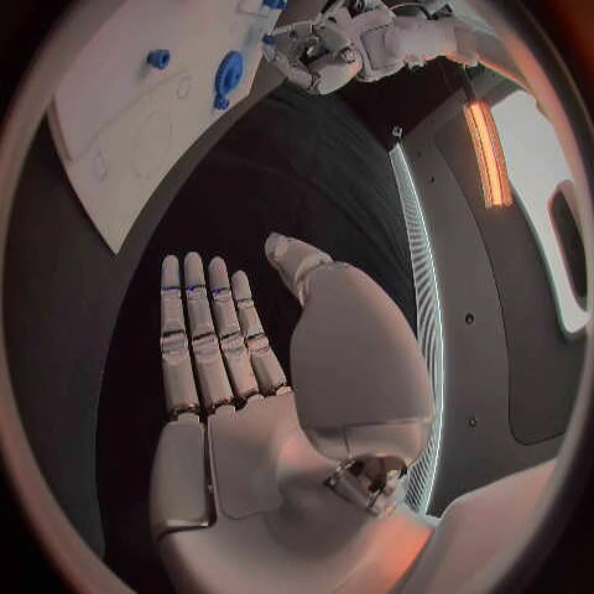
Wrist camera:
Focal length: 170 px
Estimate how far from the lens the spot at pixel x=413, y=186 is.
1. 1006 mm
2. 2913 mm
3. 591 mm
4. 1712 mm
4
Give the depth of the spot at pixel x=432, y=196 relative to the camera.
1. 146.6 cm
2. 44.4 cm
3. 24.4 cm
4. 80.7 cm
1
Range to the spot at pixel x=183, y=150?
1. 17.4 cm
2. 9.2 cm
1
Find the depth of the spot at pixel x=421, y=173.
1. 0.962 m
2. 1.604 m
2
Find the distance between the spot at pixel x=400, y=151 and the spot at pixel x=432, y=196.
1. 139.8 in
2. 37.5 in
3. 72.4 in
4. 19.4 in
2
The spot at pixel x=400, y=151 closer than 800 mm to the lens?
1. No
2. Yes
1
